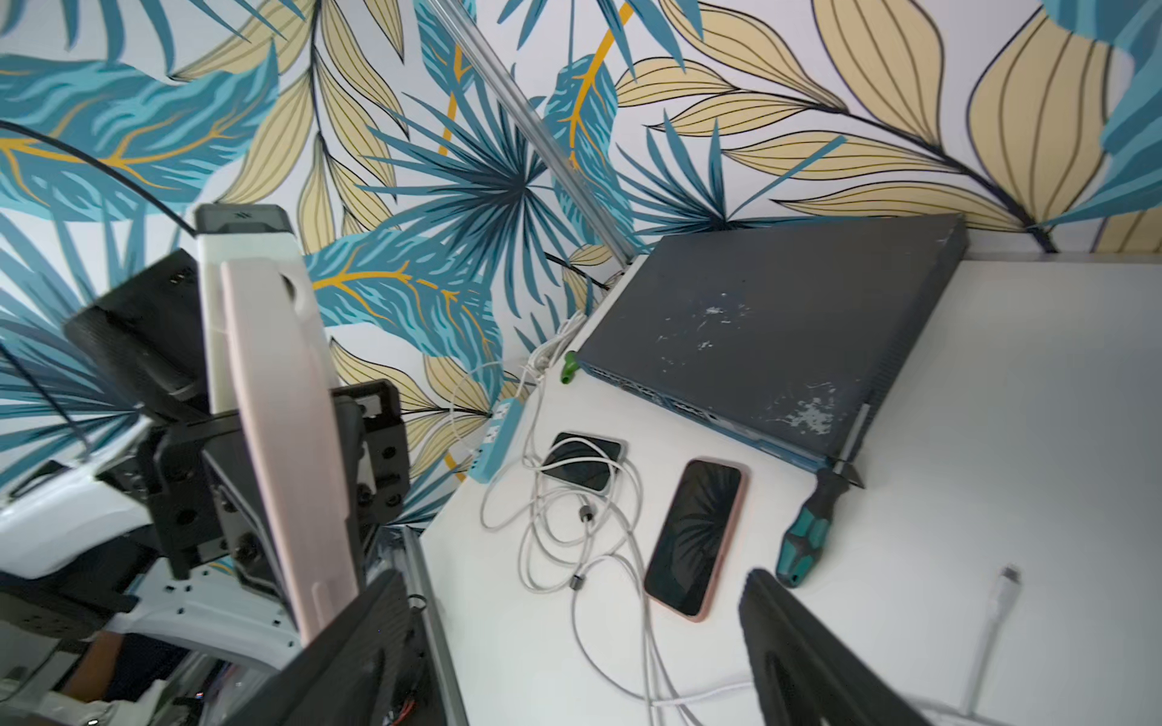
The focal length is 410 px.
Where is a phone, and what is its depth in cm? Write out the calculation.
Position in the image: (708, 497)
Edge pixels: (662, 527), (726, 547)
Size in pixels = √((726 − 662)² + (547 − 527)²) = 67 px
Actual size ≈ 7.0 cm
Depth = focal length × actual size / size in pixels = 410 × 7.0 / 67 = 42.8 cm
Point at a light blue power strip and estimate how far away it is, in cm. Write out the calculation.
Position in the image: (506, 414)
Edge pixels: (480, 482), (513, 398)
Size in pixels = √((513 − 480)² + (482 − 398)²) = 90 px
Actual size ≈ 16.1 cm
Depth = focal length × actual size / size in pixels = 410 × 16.1 / 90 = 73.3 cm
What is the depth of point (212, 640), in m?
0.423
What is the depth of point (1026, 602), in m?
0.267
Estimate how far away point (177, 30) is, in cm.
54.9
